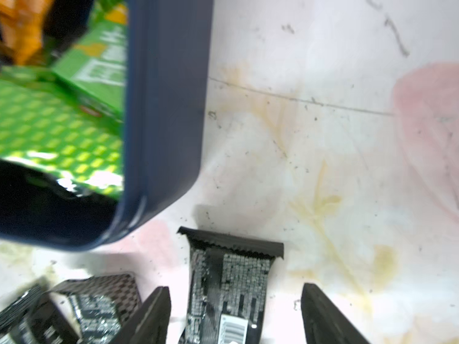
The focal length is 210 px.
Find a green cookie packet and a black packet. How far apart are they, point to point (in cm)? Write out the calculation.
Green cookie packet: pixel (23, 120), depth ≈ 6.5 cm
Black packet: pixel (231, 261), depth ≈ 10.5 cm
Gap across the image ≈ 8.7 cm
Depth gap = 10.5 − 6.5 = 4.0 cm
Total distance = √(gap across the image² + depth gap²) = √(8.7² + 4.0²) = 9.6 cm
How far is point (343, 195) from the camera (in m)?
0.105
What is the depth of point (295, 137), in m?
0.104
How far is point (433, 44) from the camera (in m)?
0.089
